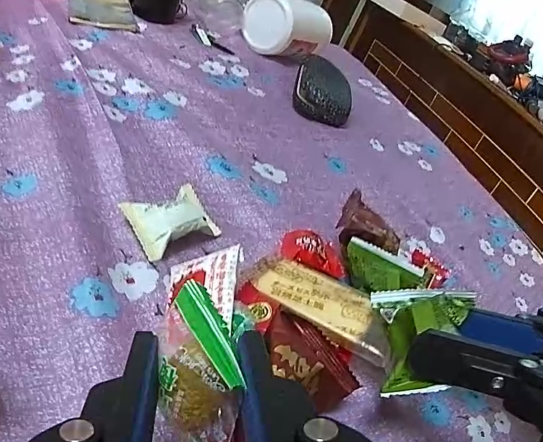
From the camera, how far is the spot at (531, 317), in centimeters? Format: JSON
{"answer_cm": 19}
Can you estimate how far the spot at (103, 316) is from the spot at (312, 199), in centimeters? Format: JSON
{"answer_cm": 20}
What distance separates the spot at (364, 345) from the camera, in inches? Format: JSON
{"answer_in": 8}
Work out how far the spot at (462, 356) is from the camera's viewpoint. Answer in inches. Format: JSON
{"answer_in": 6}
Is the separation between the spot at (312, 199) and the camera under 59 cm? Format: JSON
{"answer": true}
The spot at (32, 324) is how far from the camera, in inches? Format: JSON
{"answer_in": 6}
